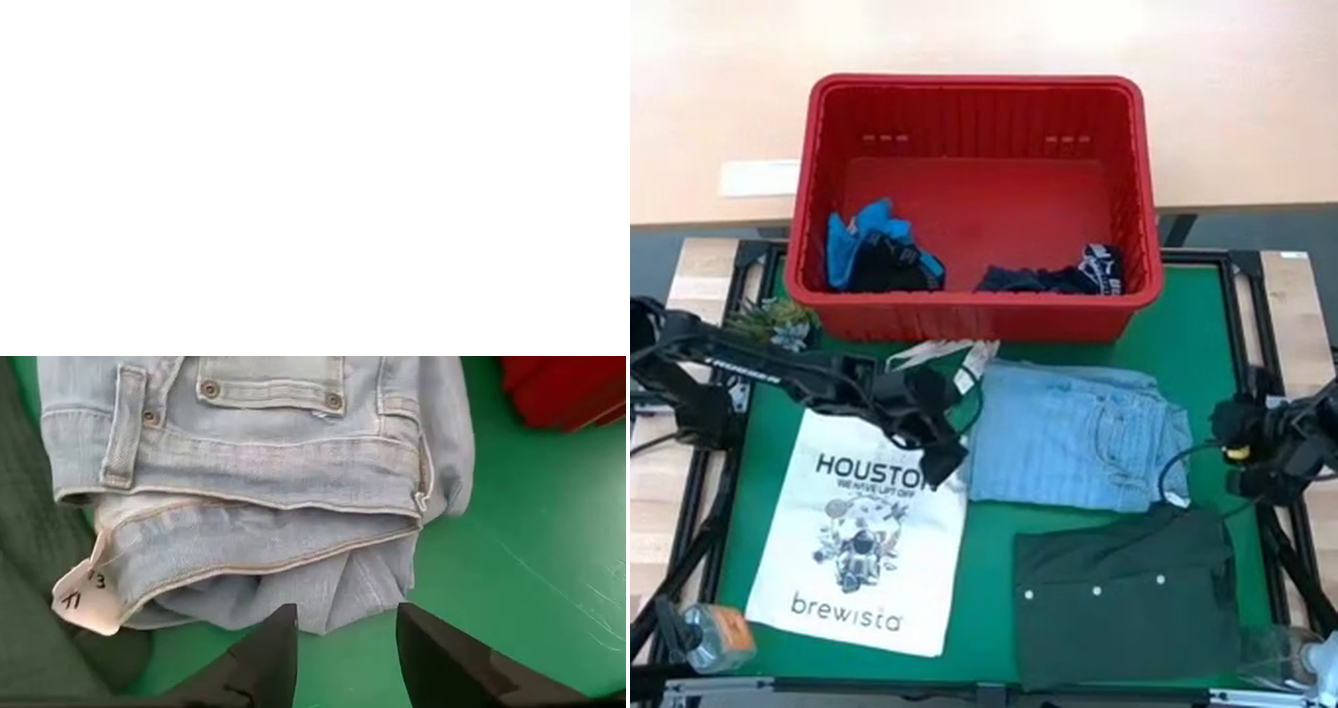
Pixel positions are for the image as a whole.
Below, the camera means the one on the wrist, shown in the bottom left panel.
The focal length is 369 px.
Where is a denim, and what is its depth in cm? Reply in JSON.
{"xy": [285, 526], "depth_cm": 18.6}
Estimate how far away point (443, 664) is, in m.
0.082
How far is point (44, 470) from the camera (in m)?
0.201
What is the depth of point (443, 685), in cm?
8.3
